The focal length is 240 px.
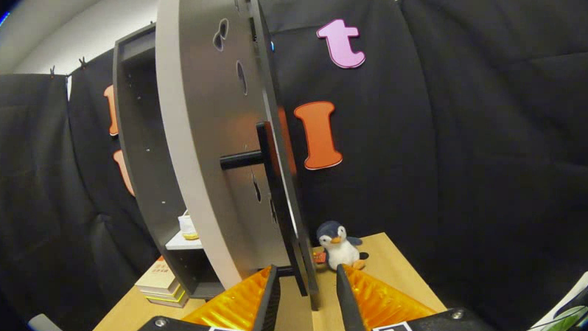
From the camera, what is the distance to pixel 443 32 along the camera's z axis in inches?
28.36

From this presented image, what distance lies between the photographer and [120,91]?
448 millimetres

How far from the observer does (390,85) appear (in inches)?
34.59

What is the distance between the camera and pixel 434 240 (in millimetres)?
975

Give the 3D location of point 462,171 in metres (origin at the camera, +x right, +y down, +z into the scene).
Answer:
(0.709, 0.027, 0.842)

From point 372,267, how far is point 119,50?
3.437 ft

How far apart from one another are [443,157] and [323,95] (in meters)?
0.605

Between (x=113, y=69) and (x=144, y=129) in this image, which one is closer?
(x=113, y=69)

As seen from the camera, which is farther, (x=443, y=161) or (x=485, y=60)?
(x=443, y=161)

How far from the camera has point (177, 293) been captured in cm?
63.2

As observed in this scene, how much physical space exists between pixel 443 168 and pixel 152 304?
134.7cm

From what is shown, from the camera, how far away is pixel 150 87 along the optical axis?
59.1 centimetres

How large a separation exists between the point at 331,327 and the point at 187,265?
44.5 centimetres

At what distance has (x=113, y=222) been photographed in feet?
3.192

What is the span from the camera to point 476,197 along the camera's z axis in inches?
31.06

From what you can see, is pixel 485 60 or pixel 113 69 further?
pixel 485 60

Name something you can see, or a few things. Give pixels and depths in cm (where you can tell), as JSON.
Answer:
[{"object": "wooden table", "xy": [399, 276], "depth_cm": 61.4}, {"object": "dark thin panel", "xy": [296, 239]}, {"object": "shoe cabinet", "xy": [141, 151], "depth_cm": 53.2}, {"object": "black handle", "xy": [252, 160]}, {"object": "plush penguin", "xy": [338, 245], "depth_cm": 71.4}]

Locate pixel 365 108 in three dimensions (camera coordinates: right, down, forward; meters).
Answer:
(0.278, -0.257, 0.898)
